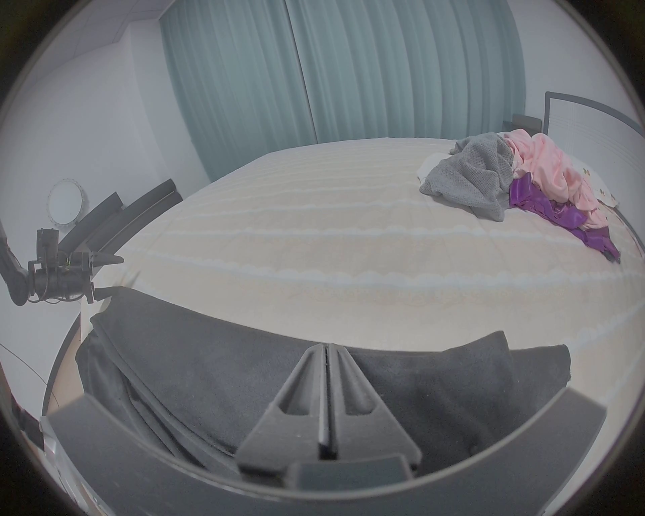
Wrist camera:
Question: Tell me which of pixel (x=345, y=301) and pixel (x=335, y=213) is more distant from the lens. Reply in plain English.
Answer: Pixel (x=335, y=213), by depth.

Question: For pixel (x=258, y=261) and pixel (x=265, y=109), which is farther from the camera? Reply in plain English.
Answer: Pixel (x=265, y=109).

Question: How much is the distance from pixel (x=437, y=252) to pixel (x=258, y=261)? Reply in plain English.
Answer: Roughly 20.5 centimetres.

